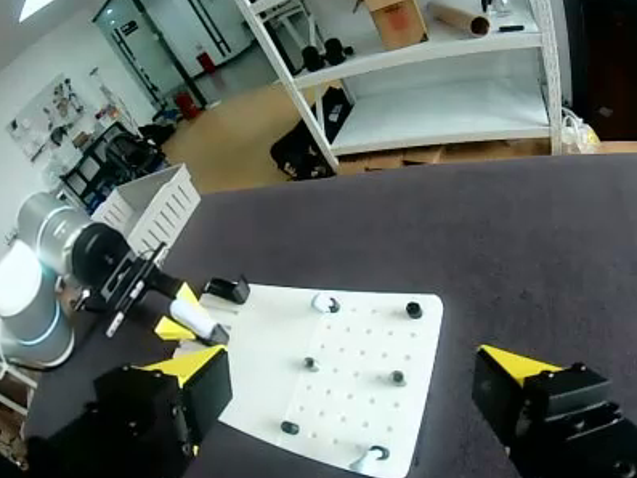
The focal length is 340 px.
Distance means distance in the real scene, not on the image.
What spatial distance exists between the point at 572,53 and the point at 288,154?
1602 millimetres

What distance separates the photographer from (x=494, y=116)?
51.60 inches

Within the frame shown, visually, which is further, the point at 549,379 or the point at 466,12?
the point at 466,12

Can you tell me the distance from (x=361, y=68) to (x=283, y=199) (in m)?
1.050

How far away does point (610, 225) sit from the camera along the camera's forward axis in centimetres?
23.1

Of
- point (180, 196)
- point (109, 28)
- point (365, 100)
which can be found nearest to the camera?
point (180, 196)

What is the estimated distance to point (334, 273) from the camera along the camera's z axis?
1.179 feet

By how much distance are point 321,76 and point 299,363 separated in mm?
1369

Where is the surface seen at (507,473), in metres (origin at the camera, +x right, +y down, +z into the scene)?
(0.123, 0.164, 0.164)

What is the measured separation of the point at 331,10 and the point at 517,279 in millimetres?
1734

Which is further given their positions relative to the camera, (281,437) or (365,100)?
(365,100)

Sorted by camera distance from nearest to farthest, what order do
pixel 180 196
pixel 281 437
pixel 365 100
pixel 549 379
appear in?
pixel 549 379, pixel 281 437, pixel 180 196, pixel 365 100

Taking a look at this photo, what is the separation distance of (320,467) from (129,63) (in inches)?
183.12

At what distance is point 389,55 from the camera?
118.9 centimetres

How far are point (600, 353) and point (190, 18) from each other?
443.7 centimetres

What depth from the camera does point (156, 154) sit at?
2557 mm

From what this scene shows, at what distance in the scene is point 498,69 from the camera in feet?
4.686

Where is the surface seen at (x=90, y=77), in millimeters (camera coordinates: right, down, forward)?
(-2894, -1934, 3147)

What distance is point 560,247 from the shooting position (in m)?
0.248

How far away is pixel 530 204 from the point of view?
0.293 meters

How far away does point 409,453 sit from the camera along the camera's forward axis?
204 mm

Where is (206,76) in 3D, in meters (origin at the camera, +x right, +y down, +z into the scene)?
(-1.603, -2.208, 4.118)

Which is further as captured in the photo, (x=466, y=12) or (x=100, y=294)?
(x=466, y=12)
